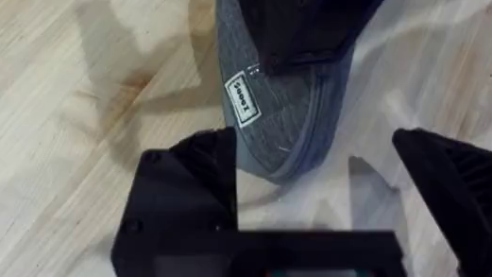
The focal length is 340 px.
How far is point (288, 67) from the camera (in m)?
0.159
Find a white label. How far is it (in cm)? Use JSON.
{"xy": [243, 97], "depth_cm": 24.1}
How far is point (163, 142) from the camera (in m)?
0.274
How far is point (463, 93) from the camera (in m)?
0.312
